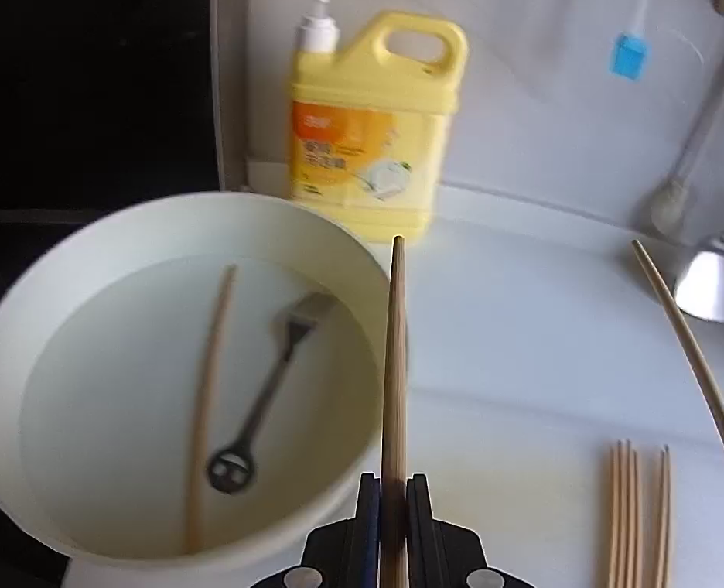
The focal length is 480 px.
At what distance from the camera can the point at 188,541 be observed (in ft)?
0.721

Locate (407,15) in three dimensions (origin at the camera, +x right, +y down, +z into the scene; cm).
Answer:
(3.1, -22.0, 32.6)

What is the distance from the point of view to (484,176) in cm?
48.4

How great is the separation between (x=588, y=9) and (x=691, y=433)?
39.1 cm

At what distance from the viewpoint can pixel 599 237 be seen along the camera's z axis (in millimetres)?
486

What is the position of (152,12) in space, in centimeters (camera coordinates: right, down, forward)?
(-17.7, -24.5, 32.4)

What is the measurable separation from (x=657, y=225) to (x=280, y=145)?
16.65 inches

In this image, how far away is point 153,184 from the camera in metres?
0.443

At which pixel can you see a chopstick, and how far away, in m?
(394, 378), 0.145 m

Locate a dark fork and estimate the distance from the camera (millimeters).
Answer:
[269,386], 300 millimeters

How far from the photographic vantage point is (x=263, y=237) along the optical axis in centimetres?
37.9

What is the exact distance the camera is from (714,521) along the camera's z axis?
250 mm

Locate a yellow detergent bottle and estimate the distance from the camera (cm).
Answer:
[373, 123], 37.0 cm

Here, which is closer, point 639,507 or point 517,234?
point 639,507

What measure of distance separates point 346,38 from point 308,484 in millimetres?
386

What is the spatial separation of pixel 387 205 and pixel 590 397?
240 mm

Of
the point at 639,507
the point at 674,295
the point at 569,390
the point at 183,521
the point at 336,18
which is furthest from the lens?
the point at 674,295

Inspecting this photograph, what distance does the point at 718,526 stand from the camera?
24.7cm

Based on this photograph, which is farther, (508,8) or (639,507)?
(508,8)

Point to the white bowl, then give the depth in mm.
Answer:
[6,347], 264 mm

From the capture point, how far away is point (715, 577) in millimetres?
217
